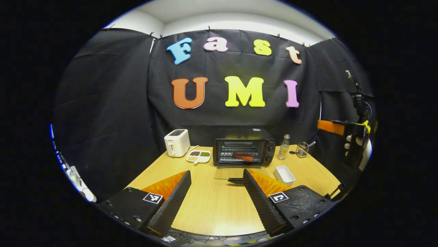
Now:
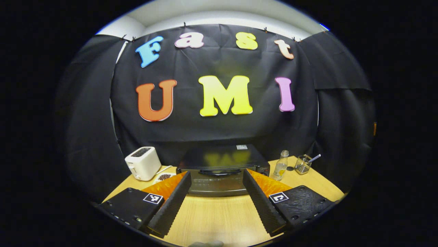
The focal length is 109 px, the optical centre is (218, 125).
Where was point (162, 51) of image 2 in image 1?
[192, 52]
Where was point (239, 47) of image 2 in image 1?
[256, 53]
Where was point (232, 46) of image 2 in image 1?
[250, 52]
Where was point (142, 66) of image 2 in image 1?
[175, 63]
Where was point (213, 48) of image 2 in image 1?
[236, 53]
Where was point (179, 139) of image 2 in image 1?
[207, 123]
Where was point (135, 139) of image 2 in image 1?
[168, 123]
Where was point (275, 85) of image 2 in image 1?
[284, 86]
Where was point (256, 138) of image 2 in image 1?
[267, 126]
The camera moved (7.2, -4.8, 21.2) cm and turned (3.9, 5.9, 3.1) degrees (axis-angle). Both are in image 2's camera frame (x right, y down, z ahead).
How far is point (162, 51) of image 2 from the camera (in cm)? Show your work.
Match in image 1: (192, 52)
Lens distortion: too large to triangulate
Estimated depth ≈ 55.8 cm
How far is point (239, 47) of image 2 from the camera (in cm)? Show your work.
Match in image 1: (256, 53)
Lens distortion: too large to triangulate
Estimated depth ≈ 61.4 cm
